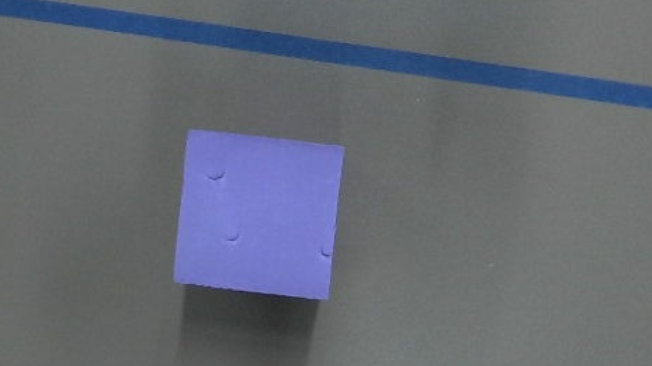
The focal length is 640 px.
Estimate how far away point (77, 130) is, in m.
0.31
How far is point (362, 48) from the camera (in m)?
0.30
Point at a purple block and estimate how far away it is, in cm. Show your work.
Pixel: (259, 212)
Edge pixels: (180, 206), (337, 223)
Size in pixels = √((337 - 180)² + (223 - 206)²) = 158 px
Real size ≈ 6.1 cm
Distance = focal length × real size / size in pixels = 640 × 6.1 / 158 = 24.7 cm
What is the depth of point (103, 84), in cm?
30.9
